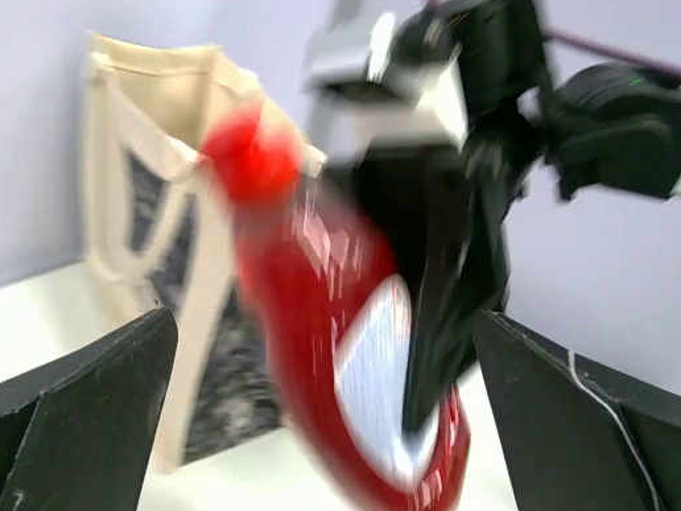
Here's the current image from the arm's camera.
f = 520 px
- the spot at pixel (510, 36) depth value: 10.8 in.
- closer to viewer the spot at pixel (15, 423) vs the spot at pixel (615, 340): The spot at pixel (15, 423).
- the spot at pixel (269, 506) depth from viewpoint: 19.3 in.
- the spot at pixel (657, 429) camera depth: 2.8 in.
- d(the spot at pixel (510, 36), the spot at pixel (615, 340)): 26.5 in.
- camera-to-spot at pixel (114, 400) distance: 4.2 in.
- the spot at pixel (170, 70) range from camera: 23.5 in.
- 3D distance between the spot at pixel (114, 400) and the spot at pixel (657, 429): 3.9 in.
